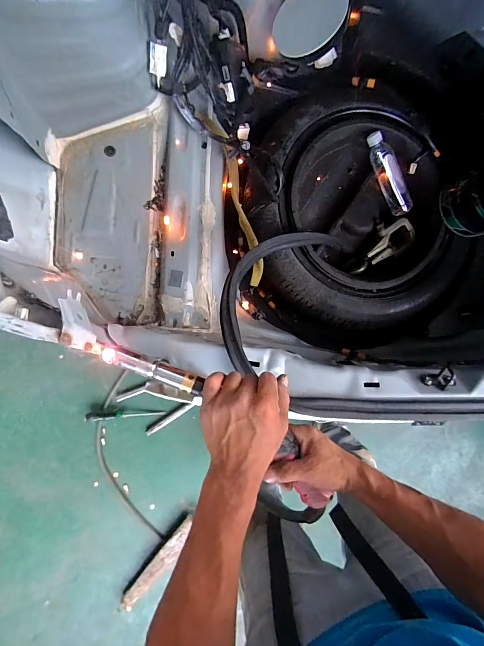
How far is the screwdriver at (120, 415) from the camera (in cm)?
109.5
